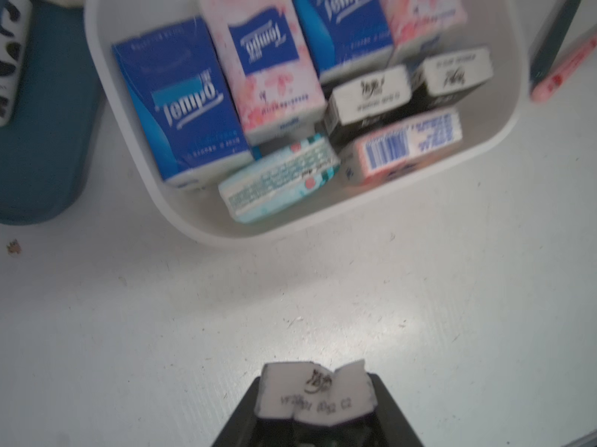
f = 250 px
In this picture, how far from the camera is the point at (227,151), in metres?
0.154 m

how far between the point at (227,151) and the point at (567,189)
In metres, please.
0.314 m

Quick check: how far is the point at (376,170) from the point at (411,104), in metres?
0.056 m

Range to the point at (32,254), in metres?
0.187 m

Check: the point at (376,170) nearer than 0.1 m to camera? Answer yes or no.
no

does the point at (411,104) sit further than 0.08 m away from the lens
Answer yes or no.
yes

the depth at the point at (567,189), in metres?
0.241 m

